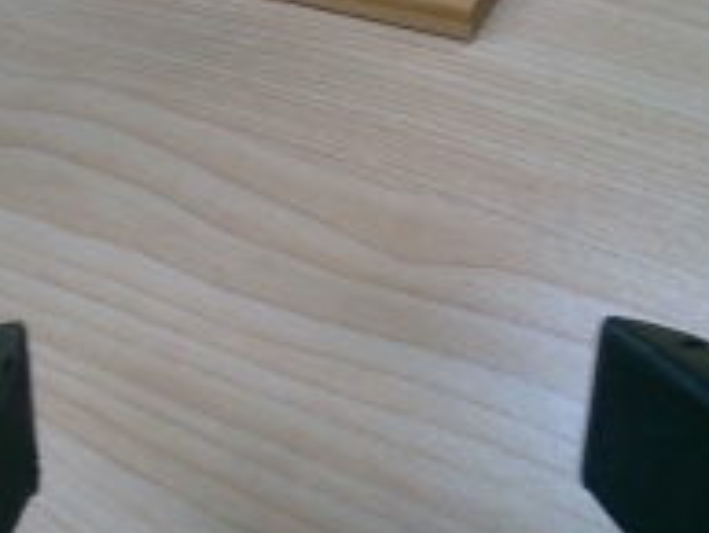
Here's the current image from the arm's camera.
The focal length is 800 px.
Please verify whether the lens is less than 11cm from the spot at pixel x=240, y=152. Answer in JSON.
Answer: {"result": false}
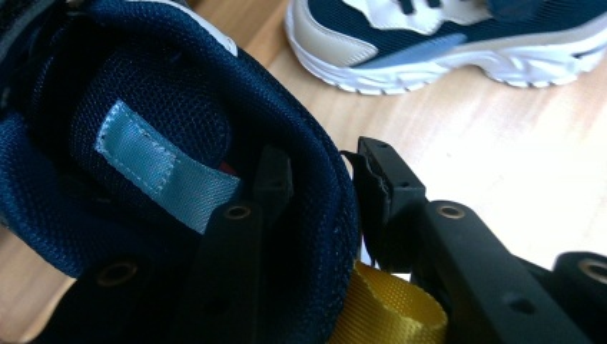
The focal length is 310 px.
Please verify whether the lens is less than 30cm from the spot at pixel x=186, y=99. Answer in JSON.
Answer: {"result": true}
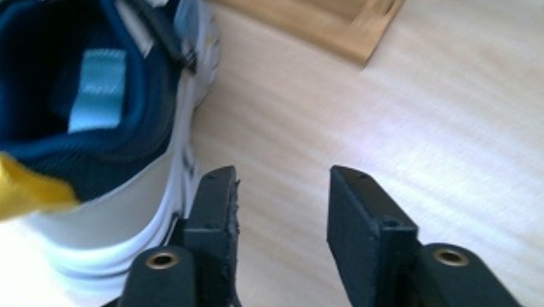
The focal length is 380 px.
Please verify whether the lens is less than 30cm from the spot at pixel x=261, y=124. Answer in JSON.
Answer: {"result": true}
